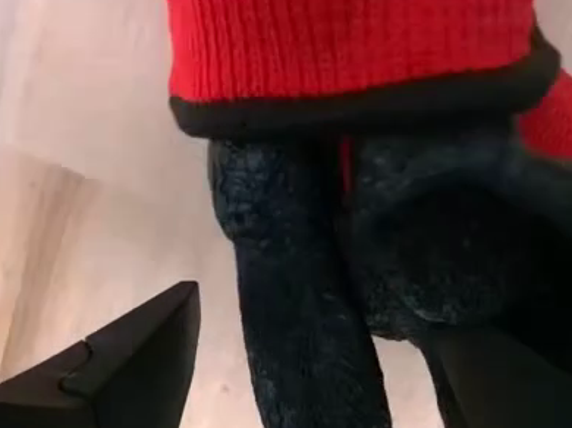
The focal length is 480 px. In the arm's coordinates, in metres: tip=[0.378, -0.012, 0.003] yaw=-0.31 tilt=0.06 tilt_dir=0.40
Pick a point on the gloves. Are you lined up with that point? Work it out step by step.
Gloves: at (390, 132)
Going straight down, the gripper lands at: (320, 306)
Error right in the picture ≈ 0.004 m
Error up in the picture ≈ 0.044 m
Picture right, in the arm's axes = (cos(yaw), sin(yaw)) = (cos(-0.31), sin(-0.31)) = (0.952, -0.305)
Picture up, in the arm's axes = (-sin(yaw), cos(yaw)) = (0.305, 0.952)
Move = error right * picture right + error up * picture up = 0.004 * (0.952, -0.305) + 0.044 * (0.305, 0.952) = (0.017, 0.041) m
Goal = tip + move = (0.378, -0.012) + (0.017, 0.041) = (0.395, 0.029) m
Distance to move = sqrt(0.017^2 + 0.041^2) = 0.044 m
Lined up (within 0.02 m)? 0.044 >= 0.02, so no
